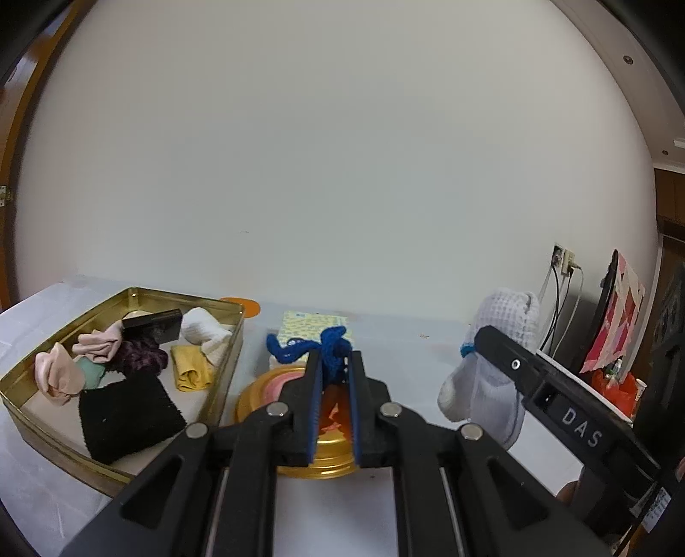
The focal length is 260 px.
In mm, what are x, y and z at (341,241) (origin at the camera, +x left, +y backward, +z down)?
(-12, -511, -104)

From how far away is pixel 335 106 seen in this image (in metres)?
0.417

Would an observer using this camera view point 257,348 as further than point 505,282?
No

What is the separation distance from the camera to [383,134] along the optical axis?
1.478 feet

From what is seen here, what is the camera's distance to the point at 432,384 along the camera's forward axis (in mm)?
331

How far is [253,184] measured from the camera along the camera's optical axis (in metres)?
0.445

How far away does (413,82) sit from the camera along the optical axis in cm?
41.4

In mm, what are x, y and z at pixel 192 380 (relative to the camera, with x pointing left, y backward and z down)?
(141, -221, 86)

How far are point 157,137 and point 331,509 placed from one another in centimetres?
63.5

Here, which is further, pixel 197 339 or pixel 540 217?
pixel 540 217

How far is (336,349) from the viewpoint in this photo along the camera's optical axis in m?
0.118

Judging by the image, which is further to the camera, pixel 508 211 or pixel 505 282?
pixel 505 282

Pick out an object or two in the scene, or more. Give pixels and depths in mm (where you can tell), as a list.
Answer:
- white sock (204, 328): 274 mm
- gold tin tray (223, 369): 212 mm
- black cloth (129, 414): 142 mm
- red label (274, 394)
- blue knitted cord (315, 346)
- yellow cloth (193, 373): 224 mm

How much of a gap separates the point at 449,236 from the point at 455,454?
563mm

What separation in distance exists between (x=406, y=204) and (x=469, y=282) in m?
0.266

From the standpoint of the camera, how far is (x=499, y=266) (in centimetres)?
60.5

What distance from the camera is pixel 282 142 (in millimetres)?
428

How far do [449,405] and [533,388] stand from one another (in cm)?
7.9
